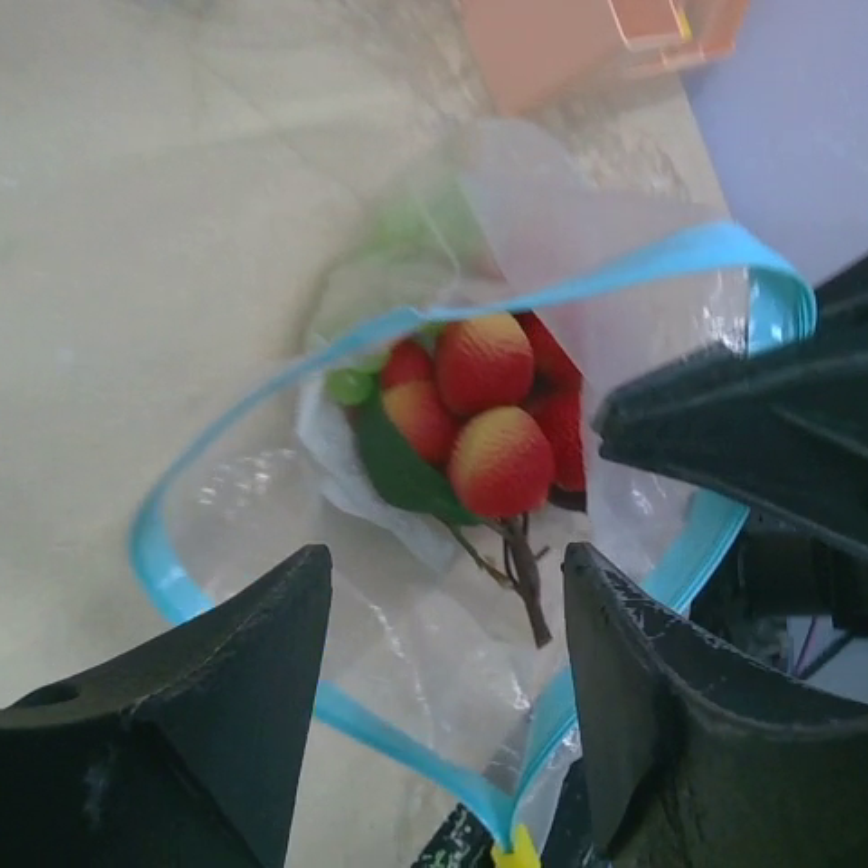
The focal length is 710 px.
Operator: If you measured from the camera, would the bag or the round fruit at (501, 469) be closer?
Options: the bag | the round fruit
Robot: the round fruit
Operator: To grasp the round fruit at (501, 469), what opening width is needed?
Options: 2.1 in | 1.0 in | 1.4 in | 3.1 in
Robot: 1.4 in
